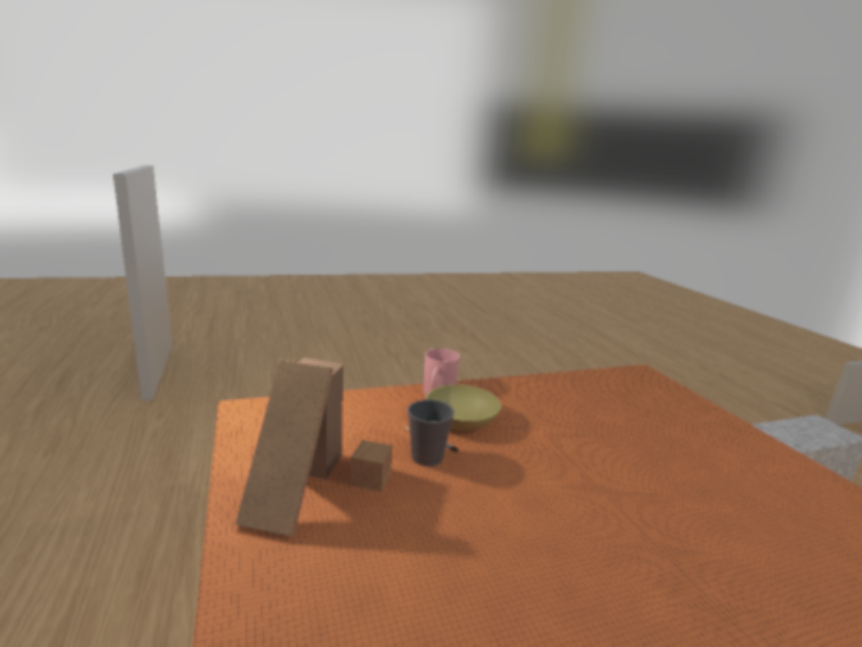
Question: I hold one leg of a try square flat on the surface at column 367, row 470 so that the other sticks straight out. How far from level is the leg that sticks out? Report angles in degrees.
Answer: 1 deg

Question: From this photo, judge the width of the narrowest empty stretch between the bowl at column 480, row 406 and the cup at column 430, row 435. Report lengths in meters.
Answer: 0.040 meters

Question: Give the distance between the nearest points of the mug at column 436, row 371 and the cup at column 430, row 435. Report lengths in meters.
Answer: 0.154 meters

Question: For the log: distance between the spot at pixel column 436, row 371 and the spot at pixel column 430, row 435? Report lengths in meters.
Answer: 0.239 meters

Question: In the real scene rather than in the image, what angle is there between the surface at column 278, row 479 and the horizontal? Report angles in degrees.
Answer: 54 deg

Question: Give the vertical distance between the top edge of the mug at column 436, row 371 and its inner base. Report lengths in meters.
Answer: 0.089 meters

